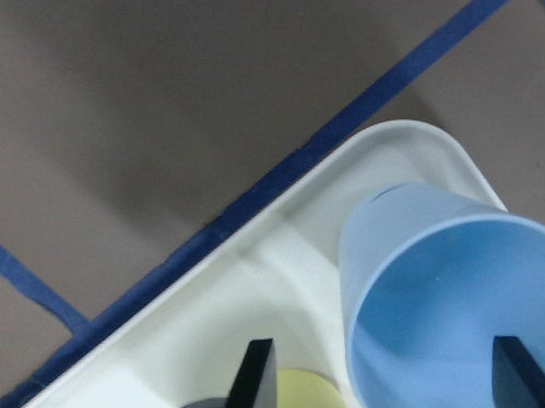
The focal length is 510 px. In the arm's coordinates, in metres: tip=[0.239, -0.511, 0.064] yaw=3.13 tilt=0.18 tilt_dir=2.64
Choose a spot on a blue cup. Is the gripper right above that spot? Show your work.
Blue cup: at (446, 272)
Going straight down, the gripper lands at: (370, 330)
Gap right in the picture ≈ 0.040 m
Gap up in the picture ≈ 0.005 m
Picture right, in the arm's axes = (cos(yaw), sin(yaw)) = (cos(3.13), sin(3.13)) = (-1.000, 0.012)
Picture up, in the arm's axes = (-sin(yaw), cos(yaw)) = (-0.012, -1.000)
Move = gap right × picture right + gap up × picture up = 0.040 × (-1.000, 0.012) + 0.005 × (-0.012, -1.000) = (-0.040, -0.005) m
New position = tip + move = (0.239, -0.511) + (-0.040, -0.005) = (0.199, -0.516) m
Distance to move = √((-0.040)² + (-0.005)²) = 0.040 m
Lined up (within 0.02 m)? 0.040 ≥ 0.02, so no
